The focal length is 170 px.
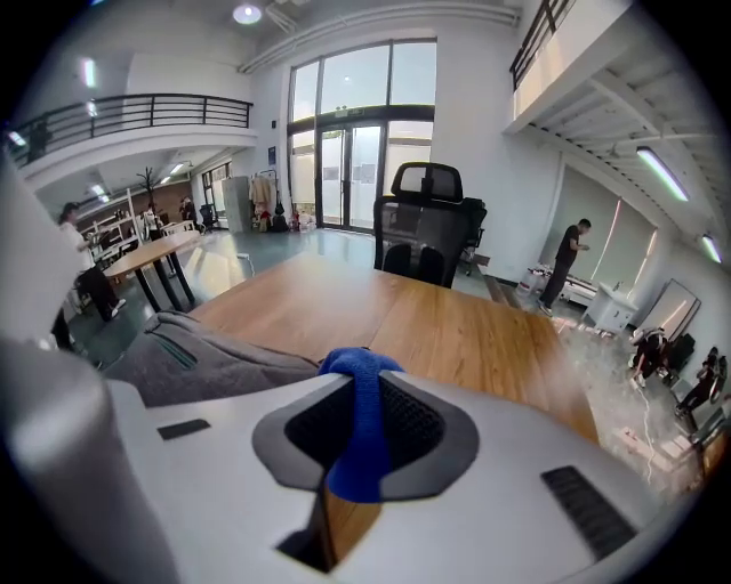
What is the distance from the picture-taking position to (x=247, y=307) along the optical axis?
0.401m

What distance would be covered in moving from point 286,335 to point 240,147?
6.042 metres

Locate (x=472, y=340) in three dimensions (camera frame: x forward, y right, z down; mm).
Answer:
(352, 244, 125)

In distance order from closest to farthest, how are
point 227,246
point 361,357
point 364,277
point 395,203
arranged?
point 361,357 → point 364,277 → point 395,203 → point 227,246

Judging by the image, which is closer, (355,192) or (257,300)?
(257,300)

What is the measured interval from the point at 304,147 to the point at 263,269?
344.3 cm

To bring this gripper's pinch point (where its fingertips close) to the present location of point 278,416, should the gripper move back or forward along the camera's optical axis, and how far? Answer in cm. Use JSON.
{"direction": "back", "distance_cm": 5.2}

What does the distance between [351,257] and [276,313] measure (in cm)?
255.5

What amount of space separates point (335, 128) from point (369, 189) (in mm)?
1695

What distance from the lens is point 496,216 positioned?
8.132 ft

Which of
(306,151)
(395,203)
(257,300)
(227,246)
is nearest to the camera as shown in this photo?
(257,300)

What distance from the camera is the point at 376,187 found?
3.386 metres

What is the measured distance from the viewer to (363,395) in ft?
0.306

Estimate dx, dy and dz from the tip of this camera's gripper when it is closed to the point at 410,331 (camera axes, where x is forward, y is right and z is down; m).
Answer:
(0.267, 0.106, 0.048)

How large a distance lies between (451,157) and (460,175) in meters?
0.341

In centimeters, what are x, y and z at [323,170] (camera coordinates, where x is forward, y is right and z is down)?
(362.3, -101.8, -278.6)

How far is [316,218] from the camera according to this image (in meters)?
4.245

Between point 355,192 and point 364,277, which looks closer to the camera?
point 364,277

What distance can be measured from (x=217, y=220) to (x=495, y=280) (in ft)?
27.269

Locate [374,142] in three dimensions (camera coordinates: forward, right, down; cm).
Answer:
(295.2, 16.0, -299.3)

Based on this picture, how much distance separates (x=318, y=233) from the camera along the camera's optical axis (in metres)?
3.970

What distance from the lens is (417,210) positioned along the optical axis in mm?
816

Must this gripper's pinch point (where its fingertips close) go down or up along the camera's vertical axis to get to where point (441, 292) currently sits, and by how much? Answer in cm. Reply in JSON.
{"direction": "up", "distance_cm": 3.4}

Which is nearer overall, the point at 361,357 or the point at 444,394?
the point at 444,394

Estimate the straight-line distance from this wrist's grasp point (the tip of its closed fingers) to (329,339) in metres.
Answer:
0.252

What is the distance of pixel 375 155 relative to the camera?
3.080 meters

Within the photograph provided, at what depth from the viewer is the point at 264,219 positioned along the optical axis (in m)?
4.083
